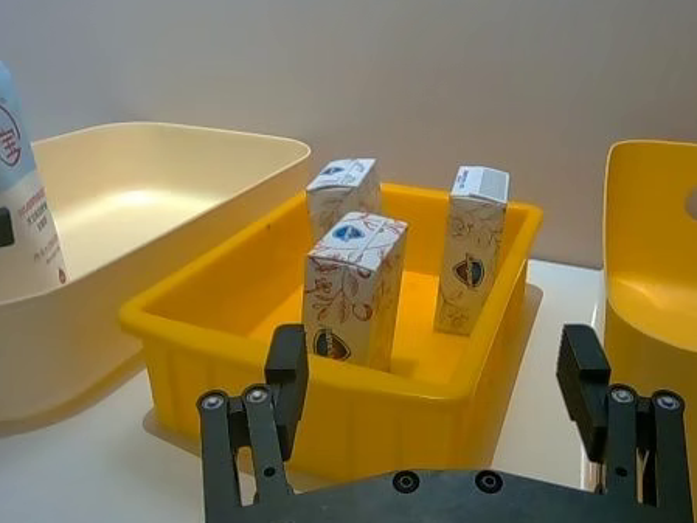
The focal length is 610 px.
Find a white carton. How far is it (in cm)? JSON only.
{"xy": [478, 197], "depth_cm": 37.1}
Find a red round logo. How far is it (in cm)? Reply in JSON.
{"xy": [2, 132], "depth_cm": 35.5}
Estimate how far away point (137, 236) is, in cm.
55.8
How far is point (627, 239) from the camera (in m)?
0.474
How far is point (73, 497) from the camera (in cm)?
28.4
